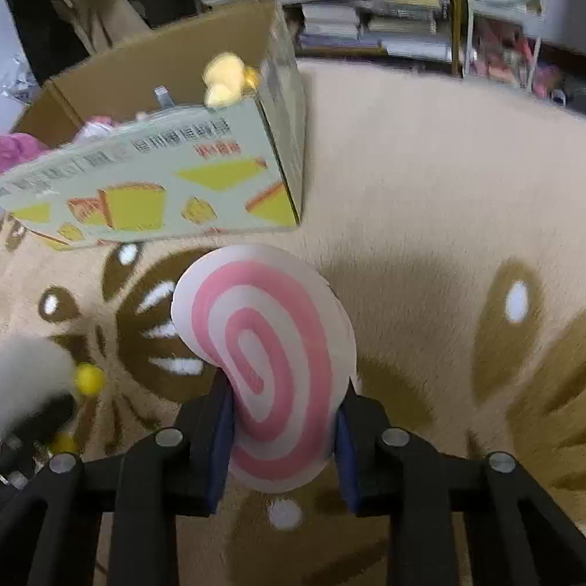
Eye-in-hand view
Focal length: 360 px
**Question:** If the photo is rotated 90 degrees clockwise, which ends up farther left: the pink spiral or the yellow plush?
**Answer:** the pink spiral

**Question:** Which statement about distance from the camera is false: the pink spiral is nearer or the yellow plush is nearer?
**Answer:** the yellow plush is nearer

